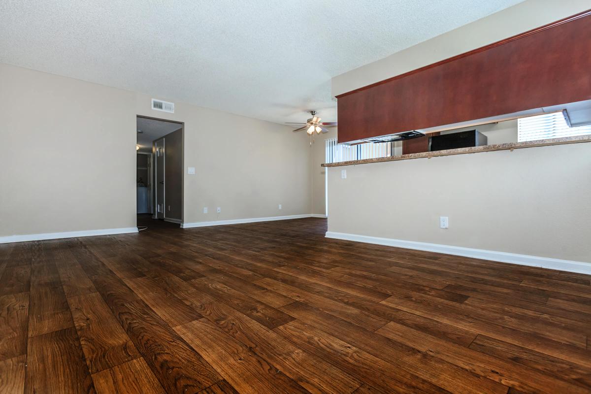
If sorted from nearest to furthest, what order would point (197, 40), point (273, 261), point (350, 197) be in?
point (273, 261), point (197, 40), point (350, 197)

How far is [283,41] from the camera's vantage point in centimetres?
324

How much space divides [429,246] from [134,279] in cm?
287

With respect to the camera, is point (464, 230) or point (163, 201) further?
point (163, 201)

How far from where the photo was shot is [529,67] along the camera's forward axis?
2465 millimetres

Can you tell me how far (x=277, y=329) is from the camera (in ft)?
4.07

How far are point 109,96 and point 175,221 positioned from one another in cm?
294

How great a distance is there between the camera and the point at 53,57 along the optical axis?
3.57 meters

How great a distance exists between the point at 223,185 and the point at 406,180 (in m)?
3.98

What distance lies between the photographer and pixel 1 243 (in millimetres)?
3639

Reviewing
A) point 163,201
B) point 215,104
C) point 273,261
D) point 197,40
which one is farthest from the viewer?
point 163,201

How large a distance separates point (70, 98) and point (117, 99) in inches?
25.2

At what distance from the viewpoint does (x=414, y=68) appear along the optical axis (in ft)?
10.8

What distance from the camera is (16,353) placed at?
1.04 metres

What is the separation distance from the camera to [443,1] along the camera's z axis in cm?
257

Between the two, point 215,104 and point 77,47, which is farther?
point 215,104

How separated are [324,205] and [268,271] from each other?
17.6ft

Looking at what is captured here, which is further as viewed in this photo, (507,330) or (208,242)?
(208,242)

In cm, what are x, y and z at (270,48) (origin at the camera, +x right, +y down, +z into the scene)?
(-32, -187, 341)

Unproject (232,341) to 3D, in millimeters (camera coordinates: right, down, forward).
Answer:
(-266, 605, 1137)

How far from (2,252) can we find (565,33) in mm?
6007

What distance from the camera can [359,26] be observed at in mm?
2969

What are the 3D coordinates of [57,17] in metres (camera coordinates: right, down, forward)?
(-2.44, -1.84, 2.77)
